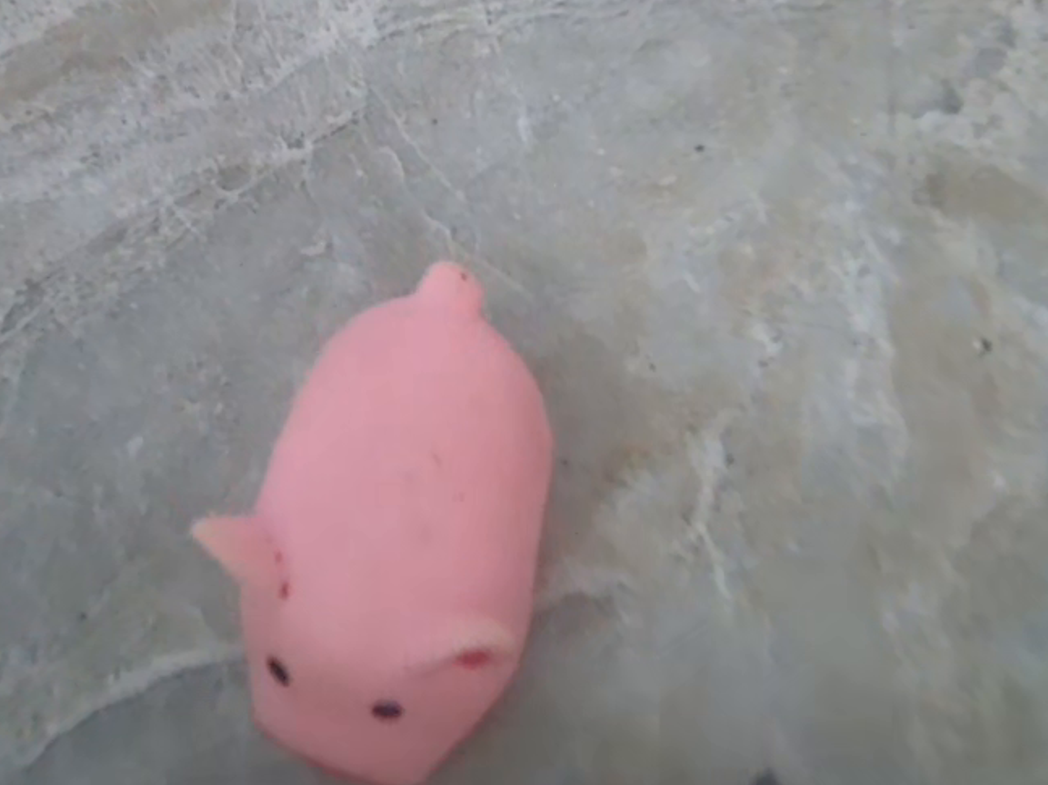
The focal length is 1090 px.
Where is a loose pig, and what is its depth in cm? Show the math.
Position in the image: (397, 546)
Opposite edges: (264, 730), (525, 365)
Apparent size = √((525 − 264)² + (730 − 365)²) = 449 px
Physical size ≈ 4.4 cm
Depth = focal length × physical size ÷ apparent size = 1090 × 4.4 ÷ 449 = 10.7 cm
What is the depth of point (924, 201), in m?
0.137
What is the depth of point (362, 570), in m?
0.106
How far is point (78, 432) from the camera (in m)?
0.146
